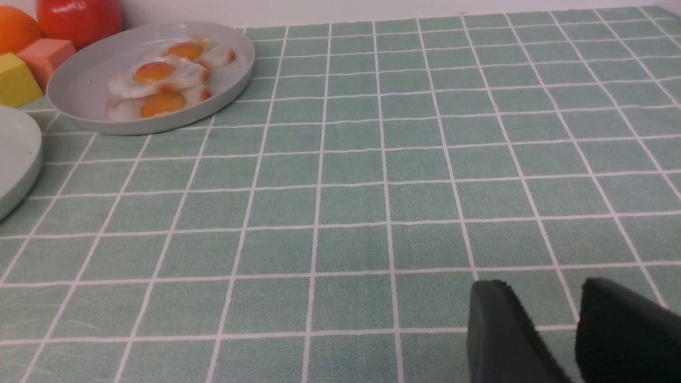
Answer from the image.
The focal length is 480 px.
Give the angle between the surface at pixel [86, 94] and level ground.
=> 7 deg
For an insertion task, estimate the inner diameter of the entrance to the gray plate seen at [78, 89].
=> 6.9 inches
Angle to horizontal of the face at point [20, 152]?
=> 9 deg
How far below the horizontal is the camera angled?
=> 42 deg
